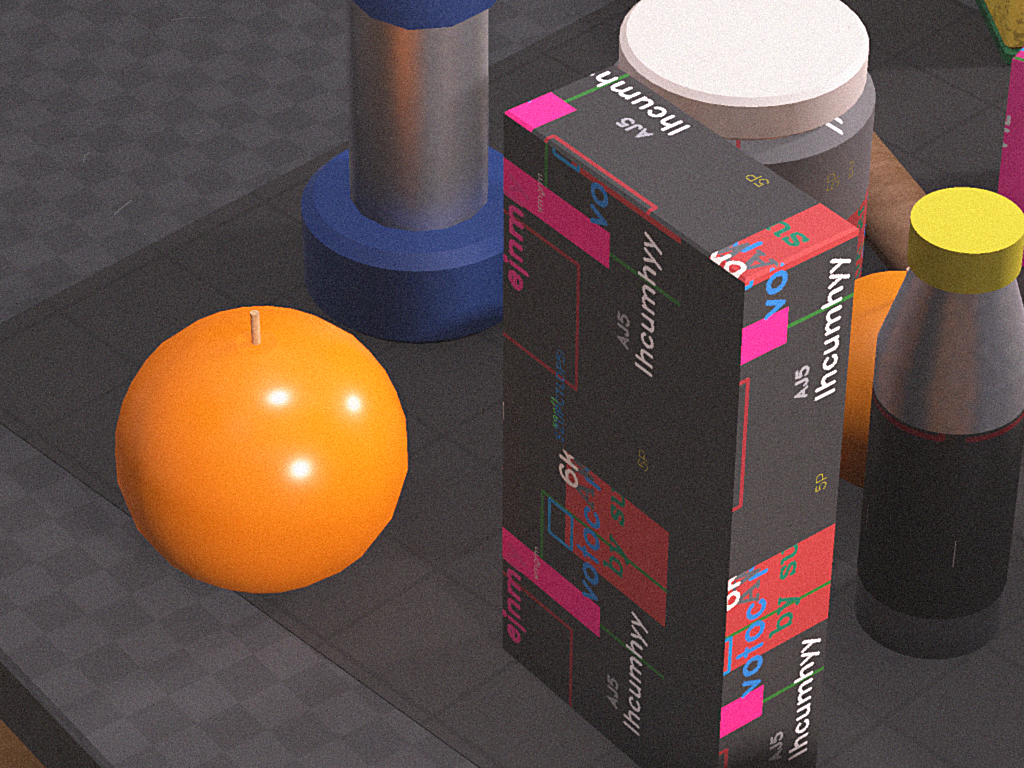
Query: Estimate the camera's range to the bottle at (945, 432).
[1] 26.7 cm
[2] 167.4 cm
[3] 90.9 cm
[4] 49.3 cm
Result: [3] 90.9 cm
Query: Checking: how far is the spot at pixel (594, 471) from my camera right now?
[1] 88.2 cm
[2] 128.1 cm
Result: [1] 88.2 cm
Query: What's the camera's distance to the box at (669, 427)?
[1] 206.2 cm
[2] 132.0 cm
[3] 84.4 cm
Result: [3] 84.4 cm
